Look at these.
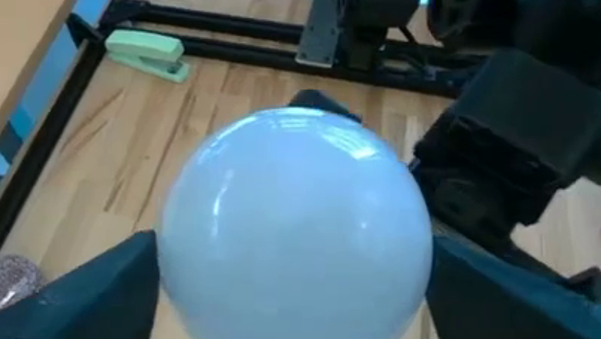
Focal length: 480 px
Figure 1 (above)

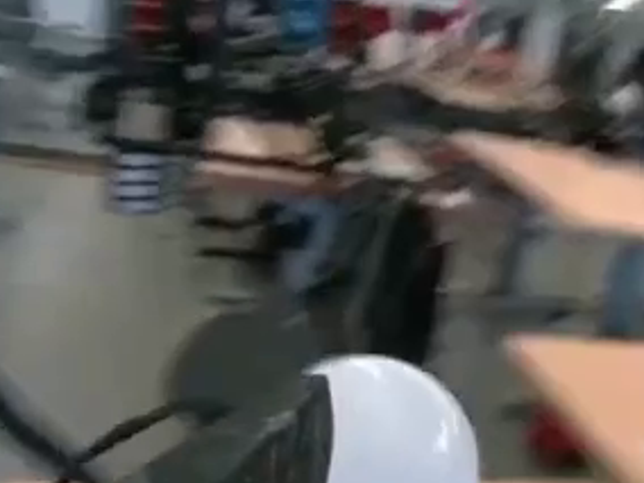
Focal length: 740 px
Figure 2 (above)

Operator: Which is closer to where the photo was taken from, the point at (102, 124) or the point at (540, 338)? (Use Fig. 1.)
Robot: The point at (540, 338).
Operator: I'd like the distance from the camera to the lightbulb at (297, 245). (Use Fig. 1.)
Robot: Around 8.9 cm.
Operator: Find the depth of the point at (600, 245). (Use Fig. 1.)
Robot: It's about 57.9 cm away.
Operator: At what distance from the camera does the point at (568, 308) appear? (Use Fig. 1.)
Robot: It's roughly 7.5 cm from the lens.
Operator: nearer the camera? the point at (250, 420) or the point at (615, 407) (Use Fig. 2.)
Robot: Should be the point at (250, 420).
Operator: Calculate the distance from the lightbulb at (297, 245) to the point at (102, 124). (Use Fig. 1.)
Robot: 59.2 cm or so.
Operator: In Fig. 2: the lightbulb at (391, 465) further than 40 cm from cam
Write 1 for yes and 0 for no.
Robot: 0
